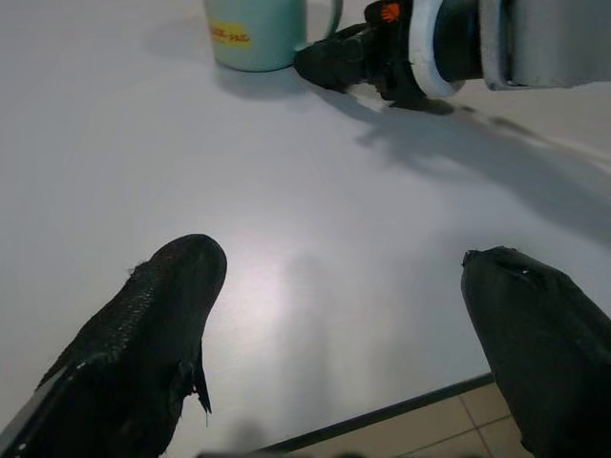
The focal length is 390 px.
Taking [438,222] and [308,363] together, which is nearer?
[308,363]

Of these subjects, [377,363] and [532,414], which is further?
[377,363]

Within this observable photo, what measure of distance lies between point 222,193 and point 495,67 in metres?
0.157

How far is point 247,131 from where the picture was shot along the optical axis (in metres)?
0.252

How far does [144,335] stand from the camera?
64 millimetres

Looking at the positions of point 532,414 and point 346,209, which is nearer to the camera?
point 532,414

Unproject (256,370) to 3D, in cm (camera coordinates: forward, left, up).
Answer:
(15.7, 2.0, -5.6)

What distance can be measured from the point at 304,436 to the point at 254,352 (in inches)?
1.52

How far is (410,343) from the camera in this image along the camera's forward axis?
16.3 centimetres

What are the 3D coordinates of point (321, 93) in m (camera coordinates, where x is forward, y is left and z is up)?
(0.282, -0.011, 0.101)

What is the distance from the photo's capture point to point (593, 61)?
0.164m

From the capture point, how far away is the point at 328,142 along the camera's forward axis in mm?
244

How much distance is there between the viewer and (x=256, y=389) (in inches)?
5.97

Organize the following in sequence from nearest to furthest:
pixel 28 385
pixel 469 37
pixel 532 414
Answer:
pixel 532 414
pixel 28 385
pixel 469 37

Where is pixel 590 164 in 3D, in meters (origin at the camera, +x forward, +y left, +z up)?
(0.234, -0.173, 0.041)

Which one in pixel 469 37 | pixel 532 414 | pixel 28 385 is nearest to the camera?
pixel 532 414

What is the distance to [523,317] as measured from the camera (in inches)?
2.93

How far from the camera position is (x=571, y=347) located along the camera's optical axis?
0.062 m

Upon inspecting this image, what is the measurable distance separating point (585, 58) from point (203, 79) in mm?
237

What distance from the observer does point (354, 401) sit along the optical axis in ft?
0.485

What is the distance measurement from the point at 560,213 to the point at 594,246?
2.4 cm

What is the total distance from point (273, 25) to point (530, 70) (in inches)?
7.04

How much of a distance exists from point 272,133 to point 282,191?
0.052 m
